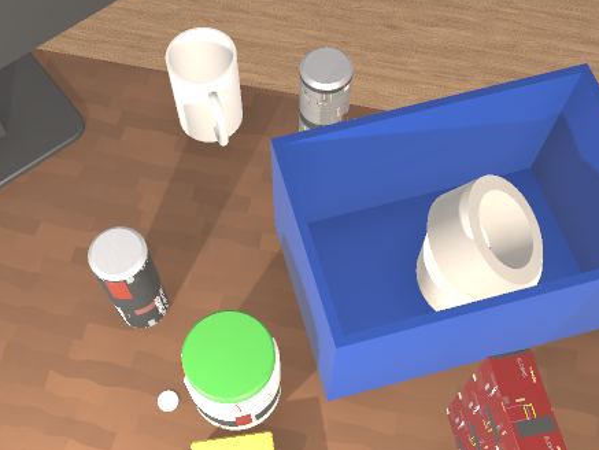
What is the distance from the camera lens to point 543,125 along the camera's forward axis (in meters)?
0.774

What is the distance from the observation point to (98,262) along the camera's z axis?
2.145ft

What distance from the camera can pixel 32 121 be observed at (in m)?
0.870

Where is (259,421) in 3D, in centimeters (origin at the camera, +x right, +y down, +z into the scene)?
(-3.8, 18.8, 71.4)

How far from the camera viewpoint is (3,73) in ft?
2.959

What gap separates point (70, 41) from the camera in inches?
81.58

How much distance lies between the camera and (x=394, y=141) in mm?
719

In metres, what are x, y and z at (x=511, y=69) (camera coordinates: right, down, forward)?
(0.559, -0.410, 2.031)

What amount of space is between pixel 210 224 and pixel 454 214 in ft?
0.901

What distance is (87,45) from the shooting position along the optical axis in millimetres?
2066

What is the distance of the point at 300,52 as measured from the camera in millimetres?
2056

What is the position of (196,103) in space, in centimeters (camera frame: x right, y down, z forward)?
(-11.0, -13.0, 80.5)

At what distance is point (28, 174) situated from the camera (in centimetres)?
84.9
